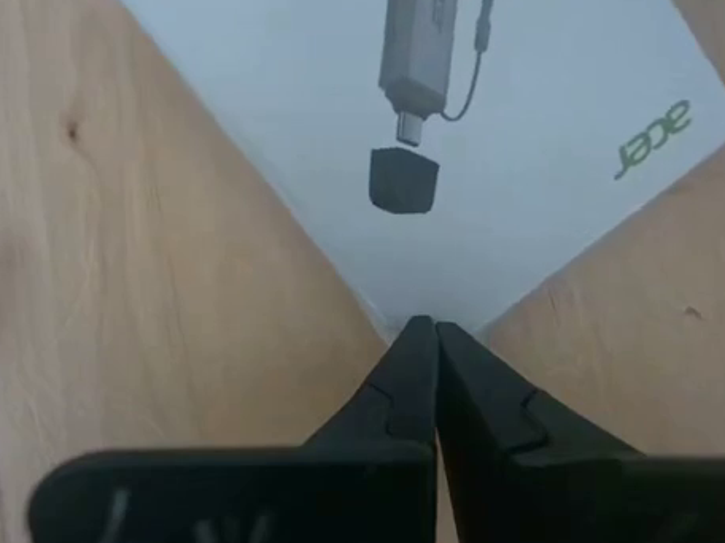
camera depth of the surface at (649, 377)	0.112 m
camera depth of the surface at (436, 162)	0.115 m
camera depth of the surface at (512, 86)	0.116 m
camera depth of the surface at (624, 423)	0.112 m
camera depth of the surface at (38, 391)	0.116 m
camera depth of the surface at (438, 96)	0.115 m
